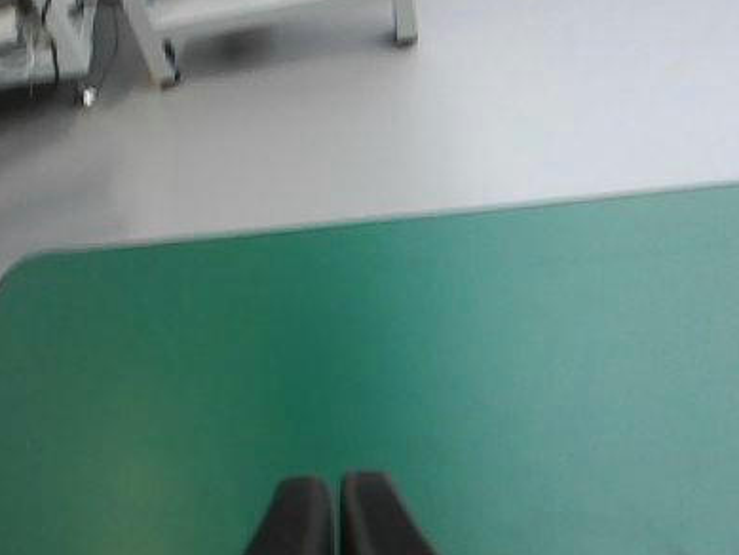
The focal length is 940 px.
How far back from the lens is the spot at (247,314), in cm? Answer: Approx. 58.9 cm
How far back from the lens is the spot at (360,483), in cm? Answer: Approx. 11.1 cm
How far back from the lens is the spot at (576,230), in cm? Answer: Approx. 60.5 cm
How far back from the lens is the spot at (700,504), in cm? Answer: Approx. 47.4 cm
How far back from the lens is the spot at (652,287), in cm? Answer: Approx. 56.7 cm
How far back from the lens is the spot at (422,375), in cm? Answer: Approx. 54.2 cm
